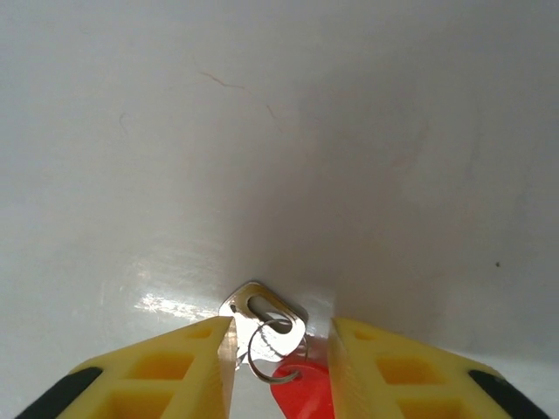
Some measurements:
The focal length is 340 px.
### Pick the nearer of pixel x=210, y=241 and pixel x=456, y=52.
Pixel x=456, y=52

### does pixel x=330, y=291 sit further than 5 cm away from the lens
Yep

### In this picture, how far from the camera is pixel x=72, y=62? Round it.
~9 cm

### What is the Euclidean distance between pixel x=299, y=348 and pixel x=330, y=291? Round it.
~2 cm

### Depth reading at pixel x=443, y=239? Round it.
~9 cm

